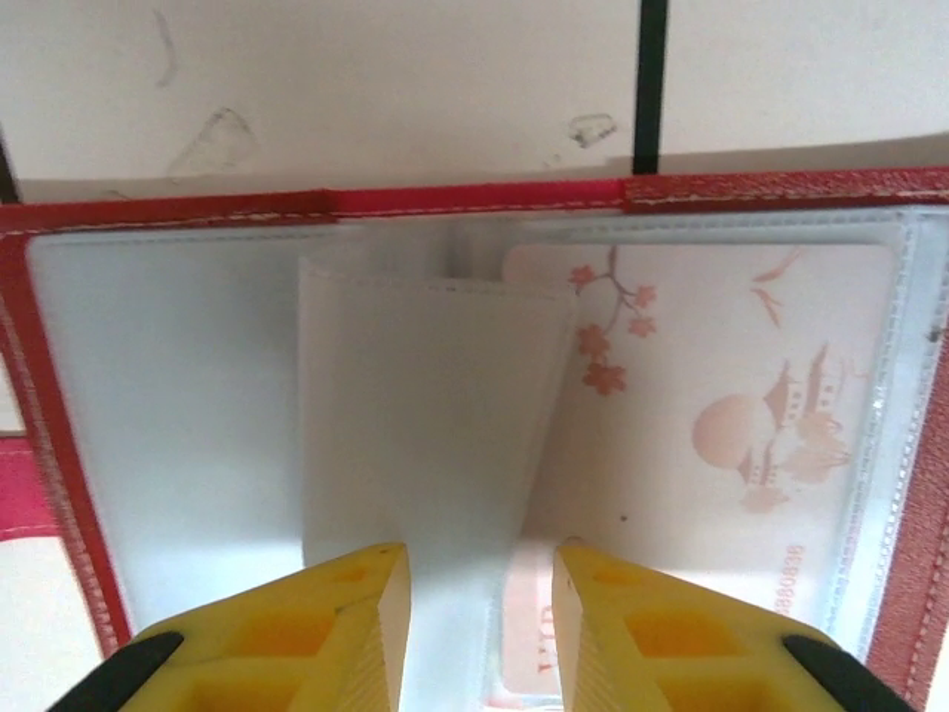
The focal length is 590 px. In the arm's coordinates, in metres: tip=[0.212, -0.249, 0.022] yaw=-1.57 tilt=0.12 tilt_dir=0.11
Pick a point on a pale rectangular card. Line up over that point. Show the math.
Pale rectangular card: pixel (703, 444)
Where the gripper would land: (480, 546)
Offset right in the image ≈ 0.036 m
Offset up in the image ≈ 0.018 m
Image right, in the arm's axes = (cos(yaw), sin(yaw)) = (cos(-1.57), sin(-1.57)) = (0.001, -1.000)
Image up, in the arm's axes = (-sin(yaw), cos(yaw)) = (1.000, 0.001)
Move = offset right * image right + offset up * image up = 0.036 * (0.001, -1.000) + 0.018 * (1.000, 0.001) = (0.018, -0.036) m
Goal = tip + move = (0.212, -0.249) + (0.018, -0.036) = (0.230, -0.285) m
Length of the move = sqrt(0.018^2 + (-0.036)^2) = 0.040 m
Lined up before the move (within 0.02 m)? 0.040 >= 0.02, so no
